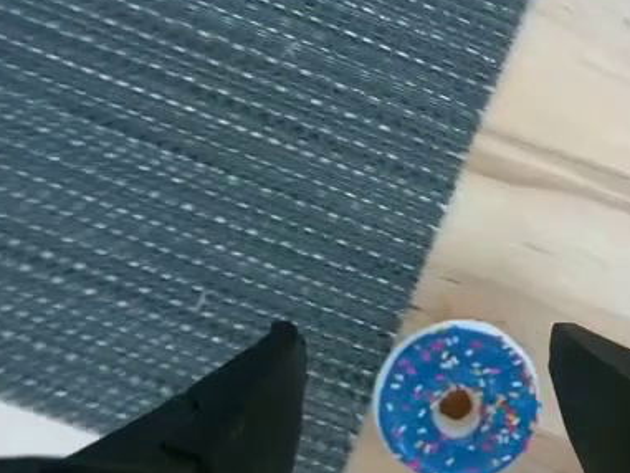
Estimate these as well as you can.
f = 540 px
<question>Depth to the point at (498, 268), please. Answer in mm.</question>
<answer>159 mm</answer>
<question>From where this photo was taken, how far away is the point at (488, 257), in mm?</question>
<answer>159 mm</answer>
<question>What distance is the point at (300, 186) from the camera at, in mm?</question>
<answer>163 mm</answer>
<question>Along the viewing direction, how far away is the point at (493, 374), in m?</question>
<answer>0.146 m</answer>
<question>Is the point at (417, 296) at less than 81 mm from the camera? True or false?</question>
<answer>false</answer>
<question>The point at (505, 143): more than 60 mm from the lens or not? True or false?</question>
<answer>true</answer>
